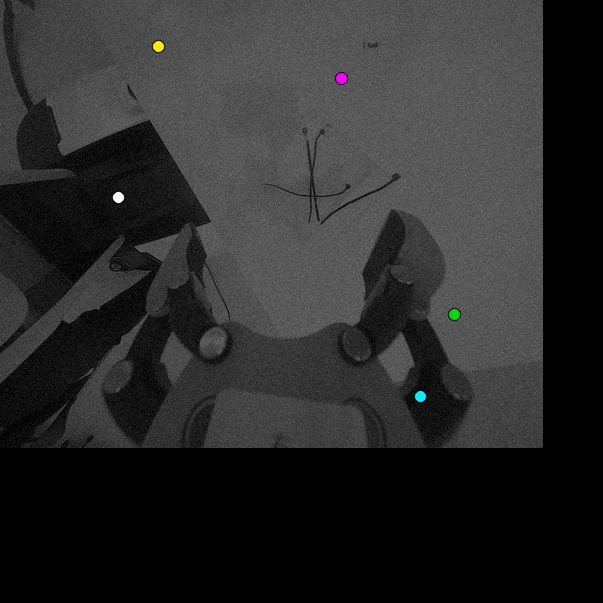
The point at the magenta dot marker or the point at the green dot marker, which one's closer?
It's the point at the magenta dot marker.

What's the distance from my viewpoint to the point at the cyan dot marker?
The depth is 5.9 cm.

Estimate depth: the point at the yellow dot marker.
About 16.3 cm.

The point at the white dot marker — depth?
Its depth is about 50.9 cm.

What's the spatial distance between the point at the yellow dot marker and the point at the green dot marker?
Just about 47.6 cm.

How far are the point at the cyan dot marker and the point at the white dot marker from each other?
That's roughly 67.8 cm.

